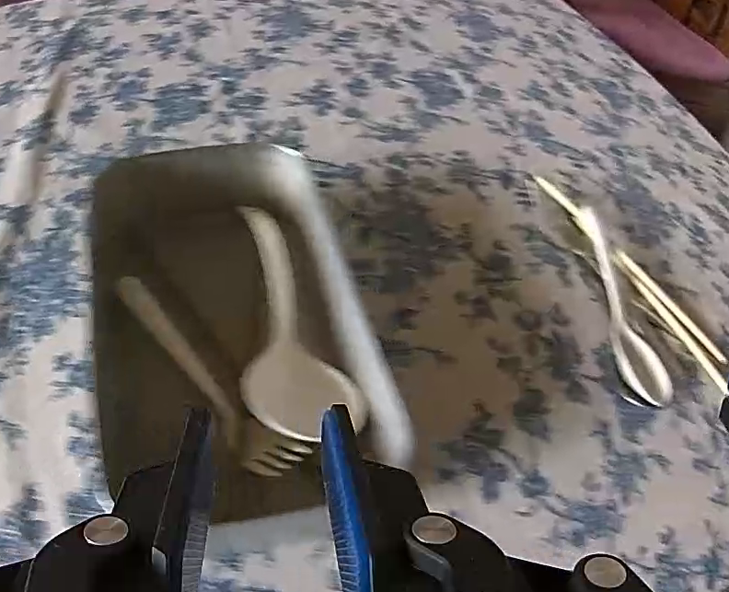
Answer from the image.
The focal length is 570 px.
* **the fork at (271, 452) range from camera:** 24.3 cm
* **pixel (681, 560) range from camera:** 25.5 cm
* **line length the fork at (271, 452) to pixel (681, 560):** 23.5 cm
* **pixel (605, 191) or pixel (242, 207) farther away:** pixel (605, 191)
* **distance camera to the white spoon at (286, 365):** 26.6 cm
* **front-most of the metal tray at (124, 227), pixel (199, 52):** the metal tray at (124, 227)
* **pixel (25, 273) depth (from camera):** 29.1 cm
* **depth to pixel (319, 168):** 39.0 cm
